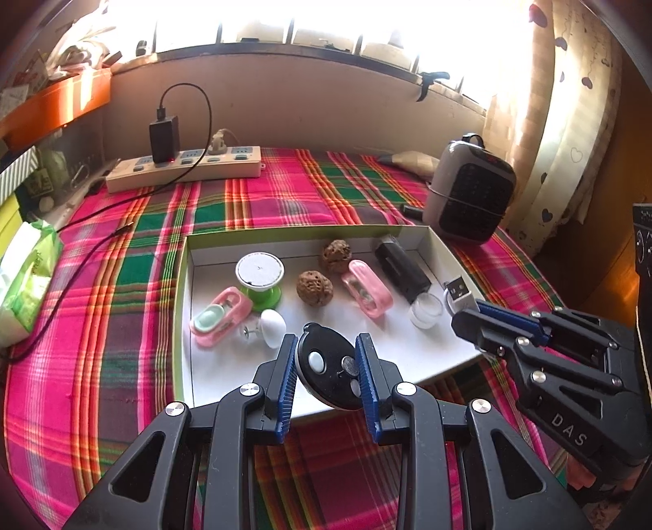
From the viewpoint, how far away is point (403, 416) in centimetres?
6.8

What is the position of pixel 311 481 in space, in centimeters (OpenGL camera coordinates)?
(-0.8, -11.9, -11.0)

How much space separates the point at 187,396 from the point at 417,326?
18.0 centimetres

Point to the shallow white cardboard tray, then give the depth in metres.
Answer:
(186,326), 0.149 metres

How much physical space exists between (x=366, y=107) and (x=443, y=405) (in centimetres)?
54.6

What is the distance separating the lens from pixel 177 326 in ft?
0.426

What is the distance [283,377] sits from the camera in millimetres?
85

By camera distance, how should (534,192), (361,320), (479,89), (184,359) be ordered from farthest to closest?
(534,192), (479,89), (361,320), (184,359)

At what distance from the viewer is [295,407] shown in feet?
0.463

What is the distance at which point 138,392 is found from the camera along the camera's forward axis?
120 mm

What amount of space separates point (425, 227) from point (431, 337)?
0.120m

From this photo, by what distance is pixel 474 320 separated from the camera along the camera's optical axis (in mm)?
123

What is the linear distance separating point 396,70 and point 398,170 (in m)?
0.233

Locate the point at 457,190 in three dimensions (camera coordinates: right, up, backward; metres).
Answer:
(0.155, 0.103, -0.255)

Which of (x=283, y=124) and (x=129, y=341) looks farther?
(x=283, y=124)

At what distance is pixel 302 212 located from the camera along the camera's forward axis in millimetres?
284

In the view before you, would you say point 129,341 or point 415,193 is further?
point 415,193

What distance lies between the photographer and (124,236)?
8.23 inches
